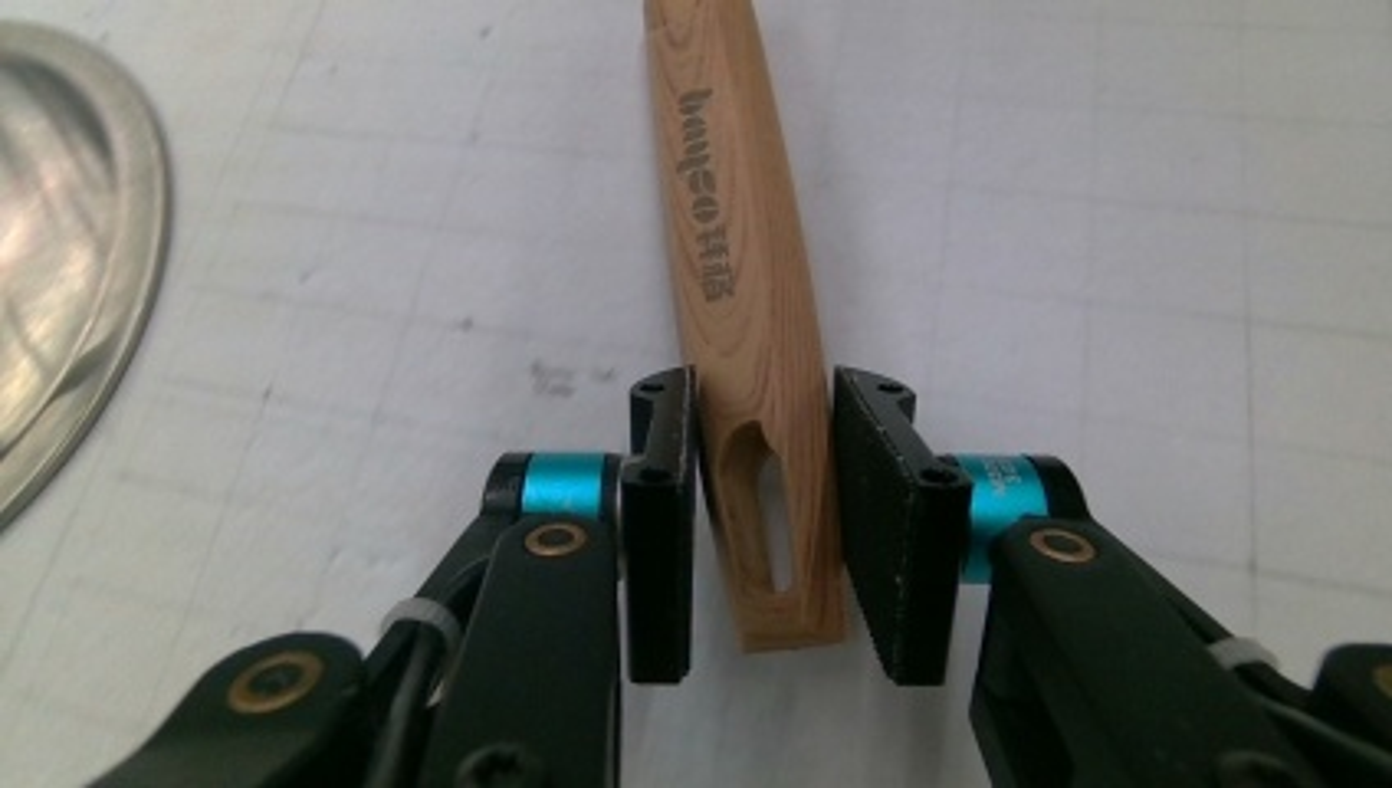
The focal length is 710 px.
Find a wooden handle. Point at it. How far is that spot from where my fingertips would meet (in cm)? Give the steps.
Where the fingertips would meet: at (761, 433), depth ≈ 11.2 cm
Wooden handle: at (740, 277), depth ≈ 9.6 cm
Ahead = object depth - fingertip depth = 9.6 - 11.2 = -1.6 cm
Right of the fingertips ≈ -0.4 cm
Down from the fingertips ≈ -2.2 cm
Total distance = √(ahead² + right² + down²) = √((-1.6)² + (-0.4)² + (-2.2)²) = 2.7 cm
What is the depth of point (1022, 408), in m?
0.11
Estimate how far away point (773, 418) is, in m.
0.09
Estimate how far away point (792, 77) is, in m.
0.14
